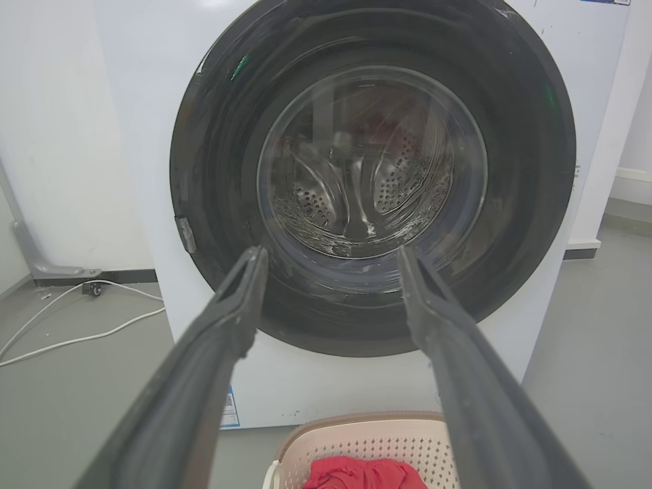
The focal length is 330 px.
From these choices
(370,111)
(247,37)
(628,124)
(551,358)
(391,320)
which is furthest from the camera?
(628,124)

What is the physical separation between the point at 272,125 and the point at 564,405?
801 mm

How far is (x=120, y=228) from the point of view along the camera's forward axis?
3.558ft

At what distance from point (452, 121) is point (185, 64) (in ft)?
1.061

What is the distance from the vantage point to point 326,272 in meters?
0.516

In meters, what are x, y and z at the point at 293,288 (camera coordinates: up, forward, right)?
(-0.063, 0.482, -0.046)

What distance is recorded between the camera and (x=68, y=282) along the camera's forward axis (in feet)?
3.746

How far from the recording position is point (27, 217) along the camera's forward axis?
1055 millimetres

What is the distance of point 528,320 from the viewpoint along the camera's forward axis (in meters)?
0.548

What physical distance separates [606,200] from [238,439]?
4.447 ft

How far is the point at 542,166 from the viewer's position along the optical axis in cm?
39.1

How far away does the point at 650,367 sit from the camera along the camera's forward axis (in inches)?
29.19

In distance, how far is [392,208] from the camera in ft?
1.665

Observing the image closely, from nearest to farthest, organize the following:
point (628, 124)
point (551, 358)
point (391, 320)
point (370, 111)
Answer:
1. point (370, 111)
2. point (391, 320)
3. point (551, 358)
4. point (628, 124)

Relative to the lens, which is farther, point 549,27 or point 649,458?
point 649,458

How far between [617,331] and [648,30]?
87.6 centimetres

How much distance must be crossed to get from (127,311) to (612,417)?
1.274 m

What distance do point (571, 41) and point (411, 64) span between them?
7.80 inches

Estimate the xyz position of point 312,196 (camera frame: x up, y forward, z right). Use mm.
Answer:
(70, 485, -20)

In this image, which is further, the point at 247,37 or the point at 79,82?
the point at 79,82

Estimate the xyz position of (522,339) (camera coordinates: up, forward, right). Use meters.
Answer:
(-0.167, 0.568, 0.345)

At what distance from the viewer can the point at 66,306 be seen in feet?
3.530

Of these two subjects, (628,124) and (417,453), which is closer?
(417,453)
